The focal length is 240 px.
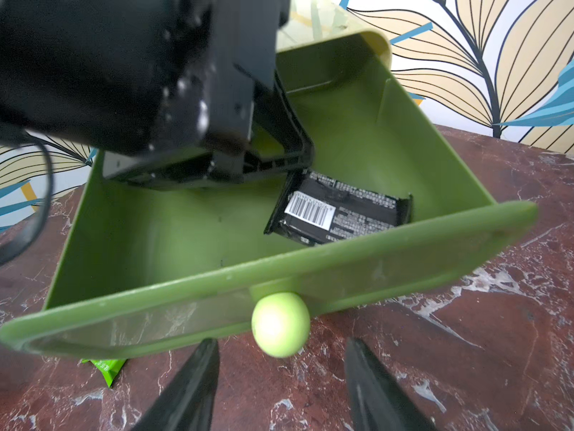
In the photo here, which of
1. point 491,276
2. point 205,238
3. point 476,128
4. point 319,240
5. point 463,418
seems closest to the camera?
point 319,240

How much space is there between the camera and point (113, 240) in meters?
0.140

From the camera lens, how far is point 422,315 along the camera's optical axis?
253 mm

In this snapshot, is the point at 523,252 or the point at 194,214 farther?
the point at 523,252

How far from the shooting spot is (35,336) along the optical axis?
75 millimetres

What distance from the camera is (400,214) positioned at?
140 mm

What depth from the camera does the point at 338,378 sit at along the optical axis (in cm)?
22.8

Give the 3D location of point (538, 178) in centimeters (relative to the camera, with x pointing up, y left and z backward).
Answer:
(4.8, -35.1, -34.6)

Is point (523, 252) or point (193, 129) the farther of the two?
point (523, 252)

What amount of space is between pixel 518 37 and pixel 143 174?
0.505 m

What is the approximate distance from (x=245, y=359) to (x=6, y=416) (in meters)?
0.252

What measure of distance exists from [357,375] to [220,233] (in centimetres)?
11.1

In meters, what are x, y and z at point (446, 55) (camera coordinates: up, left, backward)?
(0.248, -0.264, -0.404)

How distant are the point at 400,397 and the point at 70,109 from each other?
4.53 inches

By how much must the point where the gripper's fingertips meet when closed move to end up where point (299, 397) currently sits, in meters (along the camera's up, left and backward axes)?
(-0.105, -0.013, -0.127)

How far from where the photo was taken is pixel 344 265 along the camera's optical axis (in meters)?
0.080

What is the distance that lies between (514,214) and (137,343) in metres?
0.150

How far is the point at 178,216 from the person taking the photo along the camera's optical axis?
16.9 cm

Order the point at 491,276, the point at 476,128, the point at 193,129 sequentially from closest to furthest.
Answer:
the point at 193,129, the point at 491,276, the point at 476,128

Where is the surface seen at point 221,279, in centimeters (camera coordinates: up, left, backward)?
(-1.8, 2.0, -7.4)

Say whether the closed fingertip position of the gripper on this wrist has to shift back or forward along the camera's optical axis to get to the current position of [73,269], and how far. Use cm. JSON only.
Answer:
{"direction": "forward", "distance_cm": 1.7}

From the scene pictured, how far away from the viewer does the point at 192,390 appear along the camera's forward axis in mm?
69

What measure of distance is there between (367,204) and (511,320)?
0.713 ft

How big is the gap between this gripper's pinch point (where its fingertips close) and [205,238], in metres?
0.090

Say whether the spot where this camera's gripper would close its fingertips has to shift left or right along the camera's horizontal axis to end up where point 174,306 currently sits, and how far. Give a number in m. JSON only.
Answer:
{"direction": "left", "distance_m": 0.035}

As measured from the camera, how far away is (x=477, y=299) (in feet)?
0.843
